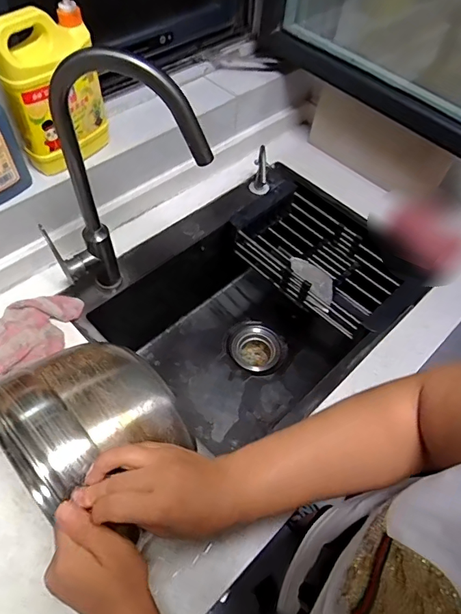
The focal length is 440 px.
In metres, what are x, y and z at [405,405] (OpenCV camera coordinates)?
(0.155, 0.087, 0.392)

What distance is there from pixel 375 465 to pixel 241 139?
737 mm

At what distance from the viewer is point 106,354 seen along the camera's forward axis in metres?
0.470

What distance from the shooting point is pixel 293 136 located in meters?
0.992

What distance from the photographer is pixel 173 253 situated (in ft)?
2.741

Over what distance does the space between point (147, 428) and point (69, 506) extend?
97 millimetres

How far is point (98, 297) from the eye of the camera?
0.774 m

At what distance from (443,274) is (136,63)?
838 millimetres

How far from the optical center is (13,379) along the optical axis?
435mm

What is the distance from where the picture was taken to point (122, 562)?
1.159 feet

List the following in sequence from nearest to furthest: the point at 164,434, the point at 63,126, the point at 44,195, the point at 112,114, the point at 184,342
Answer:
1. the point at 164,434
2. the point at 63,126
3. the point at 44,195
4. the point at 112,114
5. the point at 184,342

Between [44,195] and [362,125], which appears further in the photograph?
[362,125]

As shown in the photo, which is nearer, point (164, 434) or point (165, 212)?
point (164, 434)

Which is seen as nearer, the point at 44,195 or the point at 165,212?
the point at 44,195

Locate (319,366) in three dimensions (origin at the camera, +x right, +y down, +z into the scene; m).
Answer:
(0.202, 0.136, 1.001)

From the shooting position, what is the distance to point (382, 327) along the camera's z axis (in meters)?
0.776

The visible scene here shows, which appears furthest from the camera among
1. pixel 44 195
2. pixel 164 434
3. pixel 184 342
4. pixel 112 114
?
pixel 184 342

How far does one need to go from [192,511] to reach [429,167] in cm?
82.3

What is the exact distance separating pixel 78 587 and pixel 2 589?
0.244 meters

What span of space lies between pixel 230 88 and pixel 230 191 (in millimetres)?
199

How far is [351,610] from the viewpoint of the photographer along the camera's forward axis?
0.271m

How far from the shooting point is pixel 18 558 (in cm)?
53.1

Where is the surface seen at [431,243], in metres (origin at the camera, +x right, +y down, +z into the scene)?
(0.454, -0.143, 0.995)
